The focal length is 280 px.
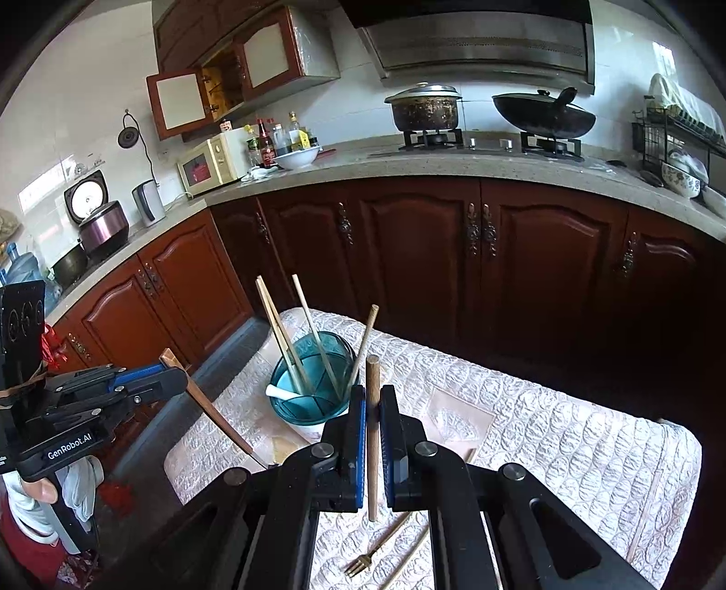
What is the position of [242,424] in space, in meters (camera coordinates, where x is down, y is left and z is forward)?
(0.220, 0.212, 0.419)

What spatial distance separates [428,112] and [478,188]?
311 millimetres

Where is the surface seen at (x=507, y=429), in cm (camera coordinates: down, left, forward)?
(17.6, -19.4, 31.0)

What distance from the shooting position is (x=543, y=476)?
25.2cm

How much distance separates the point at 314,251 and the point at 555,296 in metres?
0.822

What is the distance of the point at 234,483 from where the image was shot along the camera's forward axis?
0.188ft

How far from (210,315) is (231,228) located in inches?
18.08

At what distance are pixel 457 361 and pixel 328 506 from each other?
0.370 meters

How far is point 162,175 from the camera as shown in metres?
1.324

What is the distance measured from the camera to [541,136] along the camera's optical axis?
0.639 metres

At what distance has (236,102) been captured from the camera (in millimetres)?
1291

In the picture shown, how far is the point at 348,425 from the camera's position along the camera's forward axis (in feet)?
0.286

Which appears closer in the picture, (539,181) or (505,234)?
(539,181)

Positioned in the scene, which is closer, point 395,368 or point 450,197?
point 395,368

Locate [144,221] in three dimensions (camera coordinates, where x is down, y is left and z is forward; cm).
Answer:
(-41.1, 111.2, 109.3)

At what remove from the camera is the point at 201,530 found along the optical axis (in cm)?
4.2

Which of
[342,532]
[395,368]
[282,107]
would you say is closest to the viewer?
[342,532]

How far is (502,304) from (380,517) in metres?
0.684

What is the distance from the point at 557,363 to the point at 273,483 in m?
0.984

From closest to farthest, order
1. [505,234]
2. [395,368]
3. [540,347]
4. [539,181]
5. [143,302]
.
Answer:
[395,368]
[539,181]
[505,234]
[540,347]
[143,302]

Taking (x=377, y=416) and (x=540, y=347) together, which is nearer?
(x=377, y=416)

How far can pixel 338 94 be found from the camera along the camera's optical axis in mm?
1135

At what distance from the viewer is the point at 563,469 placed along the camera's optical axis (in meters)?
0.243
